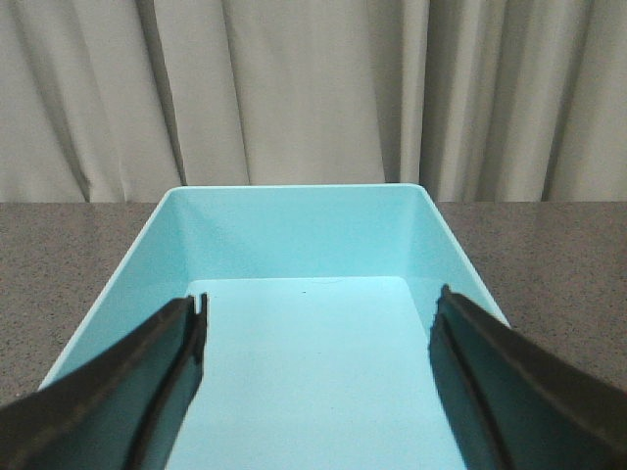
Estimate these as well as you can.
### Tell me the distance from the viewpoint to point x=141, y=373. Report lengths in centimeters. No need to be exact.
8 cm

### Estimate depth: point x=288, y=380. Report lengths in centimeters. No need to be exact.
37 cm

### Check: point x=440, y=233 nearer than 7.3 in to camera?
no

